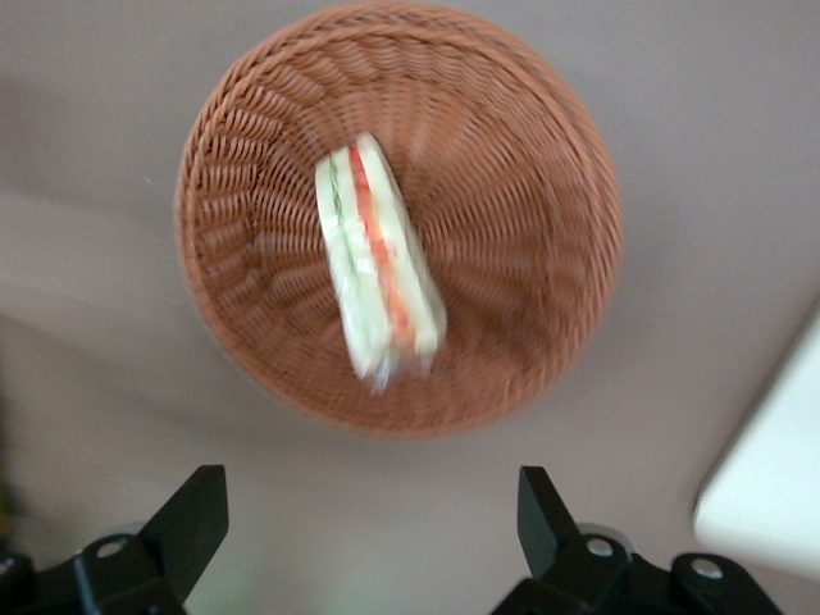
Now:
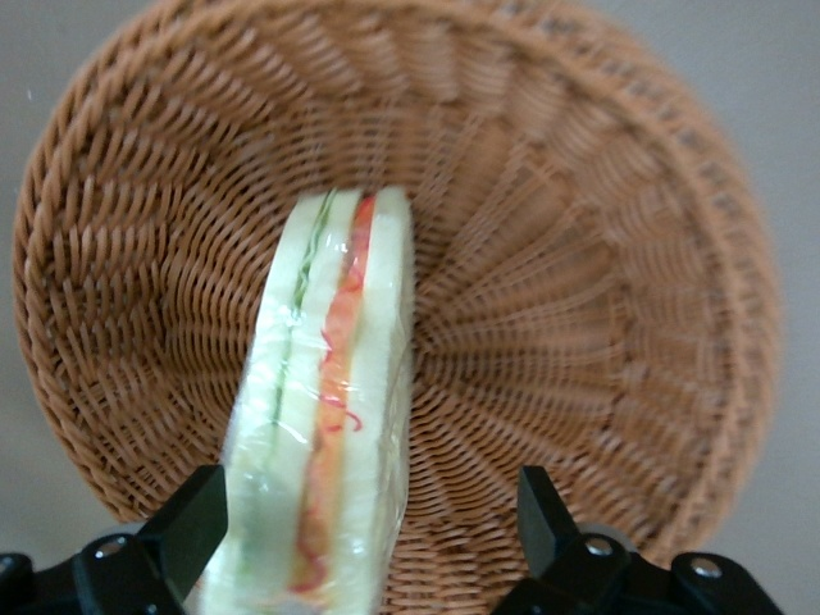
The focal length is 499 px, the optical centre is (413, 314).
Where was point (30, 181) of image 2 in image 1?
[179, 213]
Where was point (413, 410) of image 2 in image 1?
[431, 271]
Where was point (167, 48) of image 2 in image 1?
[224, 112]
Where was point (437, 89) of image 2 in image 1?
[364, 74]
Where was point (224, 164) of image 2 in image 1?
[267, 168]
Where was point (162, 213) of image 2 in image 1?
[244, 211]
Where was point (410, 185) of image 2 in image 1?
[373, 134]
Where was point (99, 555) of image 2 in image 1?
on the gripper
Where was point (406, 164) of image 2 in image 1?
[366, 124]
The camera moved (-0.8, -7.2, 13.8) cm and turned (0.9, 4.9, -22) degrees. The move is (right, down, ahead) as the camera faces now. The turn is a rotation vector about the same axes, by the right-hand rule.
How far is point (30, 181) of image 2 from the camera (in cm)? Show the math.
In image 1: (179, 213)
Lens distortion: small
Without the rotation = (179, 213) rotated by (-0.9, -4.9, 22) degrees = (183, 126)
Shift in x = 183 - 30 = 153 px
Pixels from centre = 183 - 413 = -230 px
Depth = (focal length * move right - pixels from centre * move ahead) / shift = (499 * (-0.8) - (-230) * 13.8) / 153 = (-399.2 - (-3174)) / 153 = 2774.8 / 153 = 18.1 cm
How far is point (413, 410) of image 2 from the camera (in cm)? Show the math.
In image 1: (431, 271)
Lens distortion: small
Without the rotation = (431, 271) rotated by (-0.9, -4.9, 22) degrees = (403, 280)
Shift in y = 280 - 410 = -130 px
Pixels from centre = 280 - 314 = -34 px
Depth = (focal length * move down - pixels from centre * move ahead) / shift = (499 * (-7.2) - (-34) * 13.8) / (-130) = (-3592.8 - (-469.2)) / (-130) = -3123.6 / (-130) = 24.0 cm
